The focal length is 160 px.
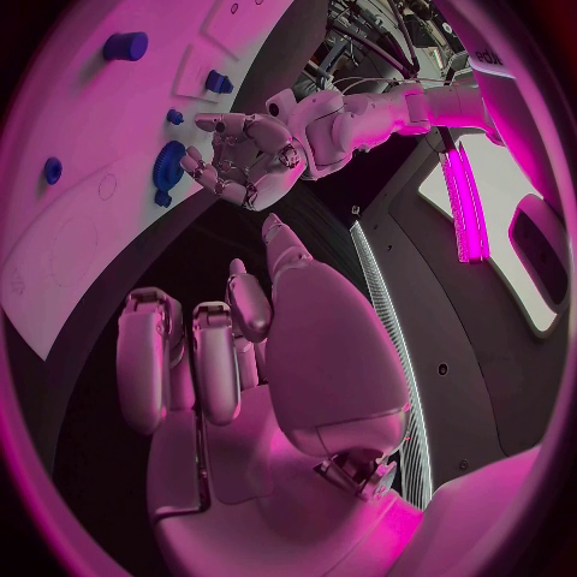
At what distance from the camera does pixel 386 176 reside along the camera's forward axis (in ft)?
7.987

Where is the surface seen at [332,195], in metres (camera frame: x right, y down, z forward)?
(0.874, -1.345, 2.681)

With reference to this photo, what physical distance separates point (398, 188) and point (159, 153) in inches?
126.43

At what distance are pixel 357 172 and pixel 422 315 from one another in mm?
2227

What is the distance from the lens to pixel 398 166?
7.604ft

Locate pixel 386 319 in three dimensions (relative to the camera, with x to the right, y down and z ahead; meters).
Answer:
(1.187, 0.291, 1.647)

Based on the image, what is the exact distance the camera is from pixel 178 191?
24.3cm

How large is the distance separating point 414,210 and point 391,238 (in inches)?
19.36

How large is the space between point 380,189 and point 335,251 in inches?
72.05

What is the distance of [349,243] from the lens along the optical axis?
252.6cm

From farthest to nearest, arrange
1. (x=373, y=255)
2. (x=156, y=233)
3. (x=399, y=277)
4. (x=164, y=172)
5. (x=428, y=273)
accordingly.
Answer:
(x=373, y=255) > (x=399, y=277) > (x=428, y=273) > (x=156, y=233) > (x=164, y=172)

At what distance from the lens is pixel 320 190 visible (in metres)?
2.609

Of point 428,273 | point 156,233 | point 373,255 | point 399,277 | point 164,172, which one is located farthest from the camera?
point 373,255

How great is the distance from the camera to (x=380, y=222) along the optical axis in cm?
233.1

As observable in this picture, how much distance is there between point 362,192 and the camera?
8.682ft

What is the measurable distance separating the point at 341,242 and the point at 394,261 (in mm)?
784

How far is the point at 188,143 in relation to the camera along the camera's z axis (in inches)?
7.47

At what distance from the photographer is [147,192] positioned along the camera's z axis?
16.1 centimetres

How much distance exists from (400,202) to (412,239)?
72.6cm

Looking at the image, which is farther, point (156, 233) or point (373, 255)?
point (373, 255)

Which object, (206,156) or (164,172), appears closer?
(164,172)

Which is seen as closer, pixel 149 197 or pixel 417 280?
pixel 149 197

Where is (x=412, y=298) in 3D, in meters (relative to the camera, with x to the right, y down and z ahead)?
(1.417, 0.096, 1.448)
